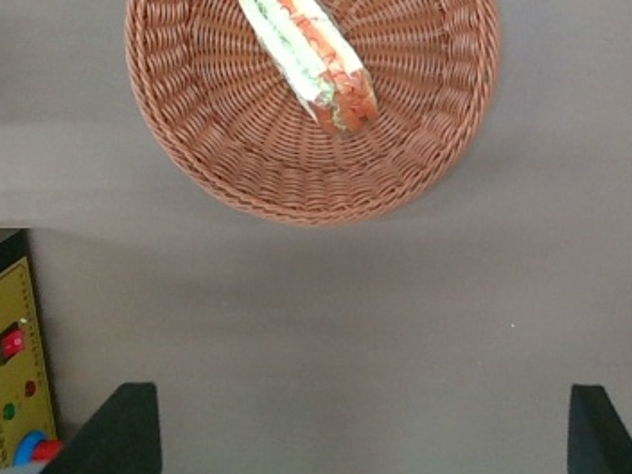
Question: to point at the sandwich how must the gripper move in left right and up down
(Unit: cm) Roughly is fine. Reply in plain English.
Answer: Move 7 cm left and 9 cm up to align with the sandwich.

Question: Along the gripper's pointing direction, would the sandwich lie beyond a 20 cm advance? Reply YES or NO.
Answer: YES

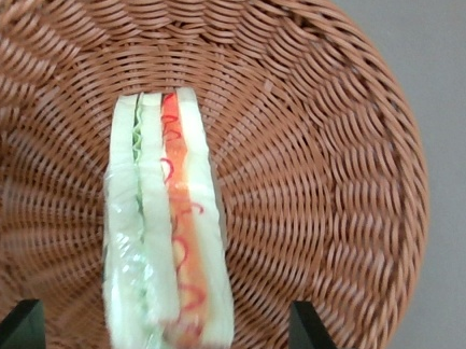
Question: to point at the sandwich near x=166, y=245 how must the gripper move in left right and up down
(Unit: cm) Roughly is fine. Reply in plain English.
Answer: Move 0 cm left and 2 cm up to align with the sandwich near x=166, y=245.

